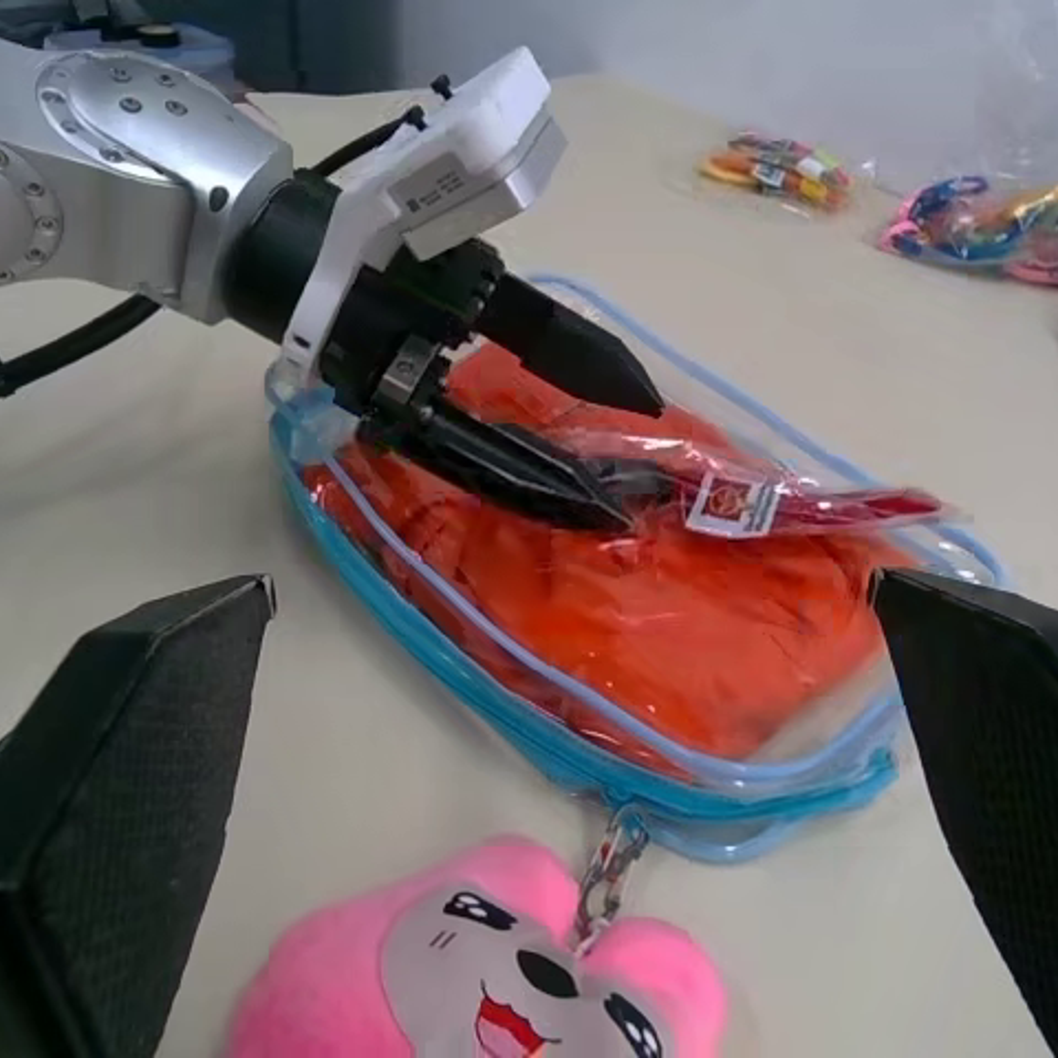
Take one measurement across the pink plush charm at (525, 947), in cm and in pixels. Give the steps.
Real size ≈ 9.7 cm
Opposite edges: (274, 947), (699, 947)
Size in pixels = 699 - 274 = 425 px
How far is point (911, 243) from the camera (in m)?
0.628
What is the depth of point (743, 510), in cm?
30.5
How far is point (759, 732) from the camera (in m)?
0.261
